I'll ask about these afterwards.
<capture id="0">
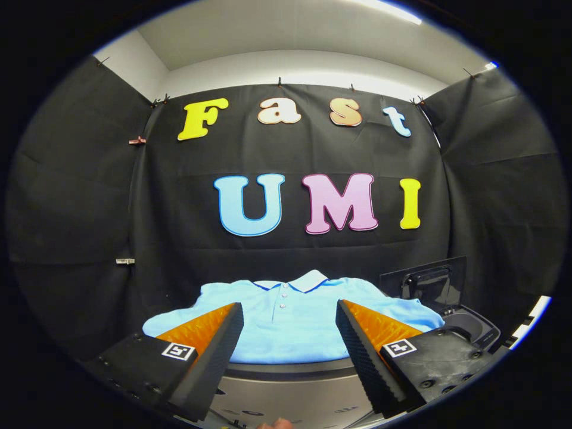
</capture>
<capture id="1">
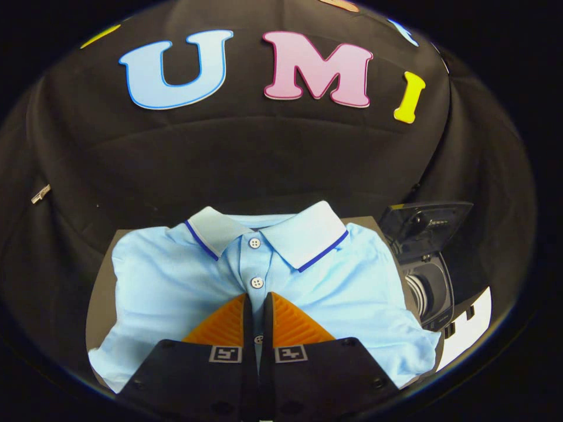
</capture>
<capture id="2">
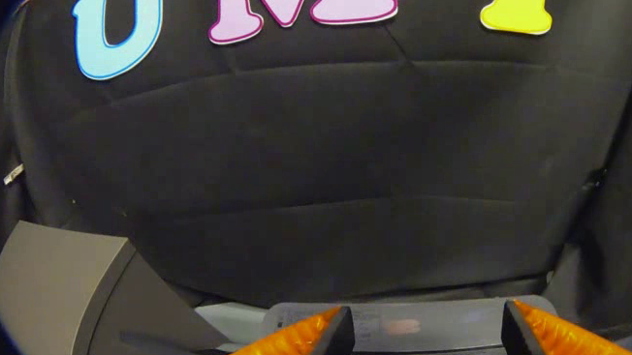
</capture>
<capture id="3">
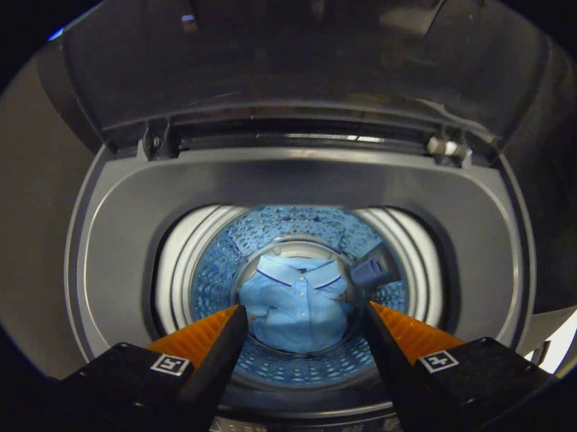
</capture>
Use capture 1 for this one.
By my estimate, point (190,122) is 523 mm from the camera.
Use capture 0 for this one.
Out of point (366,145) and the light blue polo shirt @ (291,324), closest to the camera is the light blue polo shirt @ (291,324).
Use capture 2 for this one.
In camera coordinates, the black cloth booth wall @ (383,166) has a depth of 631 mm.
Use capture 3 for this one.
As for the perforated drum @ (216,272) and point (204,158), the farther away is the perforated drum @ (216,272).
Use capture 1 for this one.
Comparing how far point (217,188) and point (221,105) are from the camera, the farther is point (217,188).
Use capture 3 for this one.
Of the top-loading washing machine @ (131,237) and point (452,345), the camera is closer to point (452,345).
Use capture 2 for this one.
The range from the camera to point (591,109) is 458 mm.
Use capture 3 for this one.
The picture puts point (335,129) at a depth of 153 mm.
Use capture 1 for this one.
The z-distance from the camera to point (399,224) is 399 mm.
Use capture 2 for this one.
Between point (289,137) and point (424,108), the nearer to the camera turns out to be point (424,108).
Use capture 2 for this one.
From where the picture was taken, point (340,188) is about 680 mm away.
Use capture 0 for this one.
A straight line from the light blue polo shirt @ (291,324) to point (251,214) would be 759 mm long.
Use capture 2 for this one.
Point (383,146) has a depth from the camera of 604 mm.
